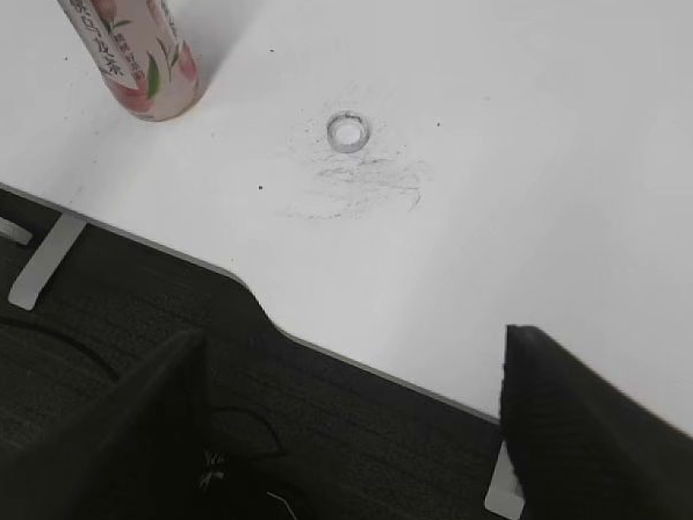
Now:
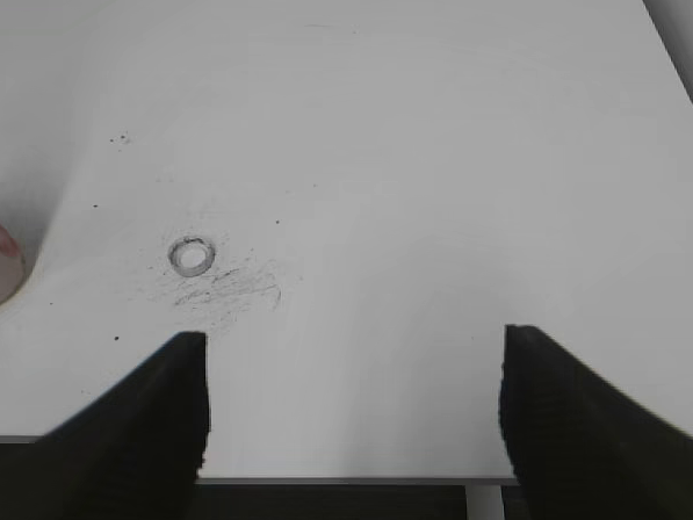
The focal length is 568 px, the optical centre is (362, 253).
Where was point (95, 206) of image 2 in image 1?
[271, 50]
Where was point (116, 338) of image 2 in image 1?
[260, 187]
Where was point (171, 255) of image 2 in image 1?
[328, 125]
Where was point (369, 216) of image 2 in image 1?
[533, 149]
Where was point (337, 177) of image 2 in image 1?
[514, 95]
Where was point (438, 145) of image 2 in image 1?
[635, 95]
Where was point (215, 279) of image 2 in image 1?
[362, 162]
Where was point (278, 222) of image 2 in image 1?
[438, 124]
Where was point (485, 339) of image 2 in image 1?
[608, 316]
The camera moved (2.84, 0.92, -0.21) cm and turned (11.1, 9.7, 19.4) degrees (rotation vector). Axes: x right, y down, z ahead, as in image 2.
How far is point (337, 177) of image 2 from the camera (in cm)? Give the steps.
In image 1: (514, 95)
Lens distortion: small
With the camera's turn undone = (514, 95) rotated by (-11.1, -9.7, -19.4) degrees = (373, 186)
Disparity in x = 373 − 337 = 36 px
Pixels from centre = 373 − 362 = 11 px
Depth = (focal length × move right − pixels from centre × move ahead) ÷ disparity = (568 × 2.84 − 11 × (-0.21)) ÷ 36 = (1613.12 − (-2.31)) ÷ 36 = 1615.43 ÷ 36 = 44.9 cm
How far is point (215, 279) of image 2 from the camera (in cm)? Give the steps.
In image 1: (362, 162)
Lens distortion: small
With the camera's turn undone = (362, 162) rotated by (-11.1, -9.7, -19.4) degrees = (255, 292)
Disparity in x = 255 − 215 = 40 px
Pixels from centre = 255 − 362 = -107 px
Depth = (focal length × move right − pixels from centre × move ahead) ÷ disparity = (568 × 2.84 − (-107) × (-0.21)) ÷ 40 = (1613.12 − 22.47) ÷ 40 = 1590.65 ÷ 40 = 39.8 cm
